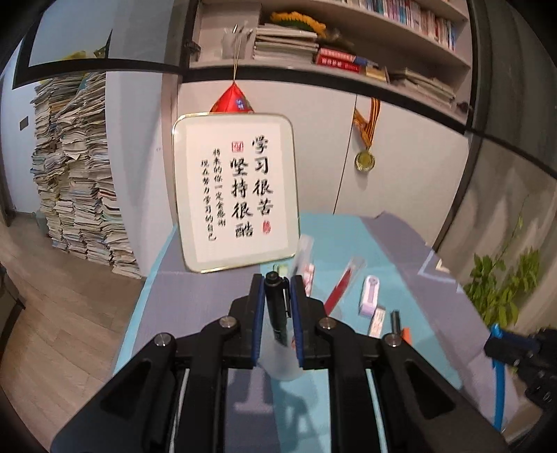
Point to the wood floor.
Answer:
(52,314)

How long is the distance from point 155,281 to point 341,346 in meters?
0.305

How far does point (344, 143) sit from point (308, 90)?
0.626 ft

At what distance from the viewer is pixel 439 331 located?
23.8 cm

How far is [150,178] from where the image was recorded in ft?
1.849

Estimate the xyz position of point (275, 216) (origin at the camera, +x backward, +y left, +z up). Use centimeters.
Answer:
(-34.2, 0.7, 1.8)

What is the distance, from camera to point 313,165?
2.044ft

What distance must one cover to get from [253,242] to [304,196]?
0.384m

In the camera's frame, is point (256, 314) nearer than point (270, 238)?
Yes

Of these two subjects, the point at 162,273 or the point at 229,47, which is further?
the point at 229,47

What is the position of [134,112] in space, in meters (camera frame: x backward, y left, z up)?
(-0.443, 0.422, 0.334)

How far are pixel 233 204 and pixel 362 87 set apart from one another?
53.4 centimetres

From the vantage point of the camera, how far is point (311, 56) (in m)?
0.487

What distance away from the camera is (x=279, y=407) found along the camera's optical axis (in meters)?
0.161

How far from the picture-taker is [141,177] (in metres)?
0.558

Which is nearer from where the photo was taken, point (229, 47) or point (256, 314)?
point (256, 314)

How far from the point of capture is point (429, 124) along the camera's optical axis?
1.735 ft

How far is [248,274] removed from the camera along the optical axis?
32.3 cm
